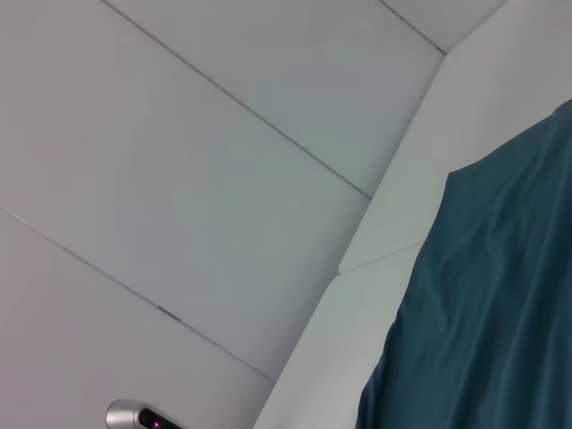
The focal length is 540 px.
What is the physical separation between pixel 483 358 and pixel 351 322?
35.0 cm

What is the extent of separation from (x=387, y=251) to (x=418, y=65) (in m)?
0.595

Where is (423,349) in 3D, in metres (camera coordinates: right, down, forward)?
(0.132, 0.132, 0.547)

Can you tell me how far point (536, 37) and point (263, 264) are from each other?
1.948 ft

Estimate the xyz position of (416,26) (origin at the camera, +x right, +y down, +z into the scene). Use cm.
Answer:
(28.3, -43.2, 123.2)

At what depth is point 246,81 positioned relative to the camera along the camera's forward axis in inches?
42.82

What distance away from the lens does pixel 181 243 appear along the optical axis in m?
0.990

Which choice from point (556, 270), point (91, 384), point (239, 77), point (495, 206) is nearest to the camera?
point (556, 270)

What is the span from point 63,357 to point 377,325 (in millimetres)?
528

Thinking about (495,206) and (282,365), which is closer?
(495,206)

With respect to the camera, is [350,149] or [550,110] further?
[350,149]

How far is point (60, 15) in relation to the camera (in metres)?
0.985

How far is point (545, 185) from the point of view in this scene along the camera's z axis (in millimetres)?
532

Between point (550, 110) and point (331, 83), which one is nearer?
point (550, 110)

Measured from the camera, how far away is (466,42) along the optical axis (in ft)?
3.772

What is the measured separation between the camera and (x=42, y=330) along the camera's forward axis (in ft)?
2.920

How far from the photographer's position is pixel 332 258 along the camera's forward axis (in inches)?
42.63

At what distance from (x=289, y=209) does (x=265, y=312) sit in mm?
206

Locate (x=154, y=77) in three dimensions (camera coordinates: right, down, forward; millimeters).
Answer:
(-258, -265, 1025)

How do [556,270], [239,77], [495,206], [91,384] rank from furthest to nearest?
[239,77] → [91,384] → [495,206] → [556,270]

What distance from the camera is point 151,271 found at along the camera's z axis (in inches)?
37.94

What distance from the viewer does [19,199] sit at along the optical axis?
0.911 metres

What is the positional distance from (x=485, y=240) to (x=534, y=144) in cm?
13.2
